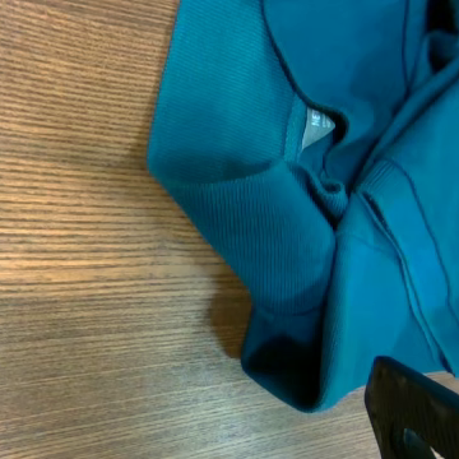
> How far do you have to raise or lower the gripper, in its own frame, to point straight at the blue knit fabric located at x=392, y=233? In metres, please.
0.021 down
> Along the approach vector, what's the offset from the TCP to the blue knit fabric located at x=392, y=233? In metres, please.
0.115
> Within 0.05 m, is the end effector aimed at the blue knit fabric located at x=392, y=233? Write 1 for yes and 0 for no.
0
